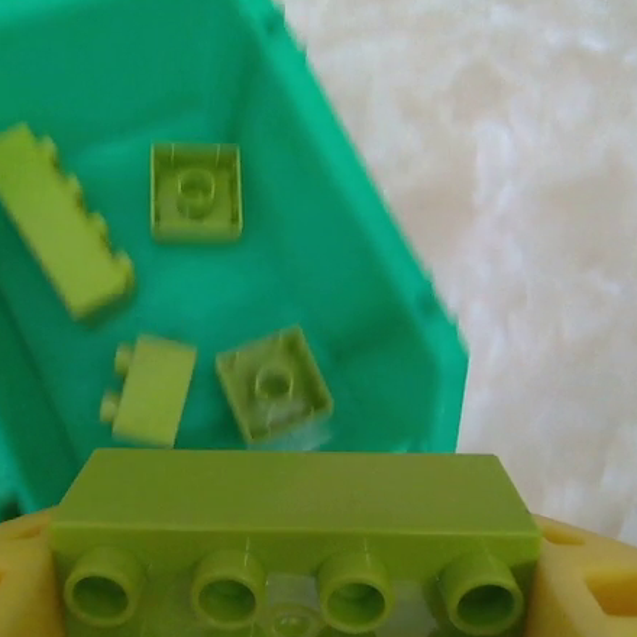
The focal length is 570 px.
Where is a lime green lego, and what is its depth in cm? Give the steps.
Position in the image: (67, 238)
Edge pixels: (3, 132), (110, 303)
Apparent size = √((110 − 3)² + (303 − 132)²) = 202 px
Physical size ≈ 6.6 cm
Distance = focal length × physical size / apparent size = 570 × 6.6 / 202 = 18.6 cm
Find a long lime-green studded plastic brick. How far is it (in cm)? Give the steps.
Position in the image: (204, 560)
Edge pixels: (55, 562), (534, 562)
Apparent size = 534 − 55 = 479 px
Physical size ≈ 6.1 cm
Distance = focal length × physical size / apparent size = 570 × 6.1 / 479 = 7.3 cm
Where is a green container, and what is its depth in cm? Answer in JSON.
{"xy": [115, 68], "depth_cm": 18.0}
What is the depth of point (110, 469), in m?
0.08
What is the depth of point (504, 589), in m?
0.07
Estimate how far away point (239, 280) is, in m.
0.22
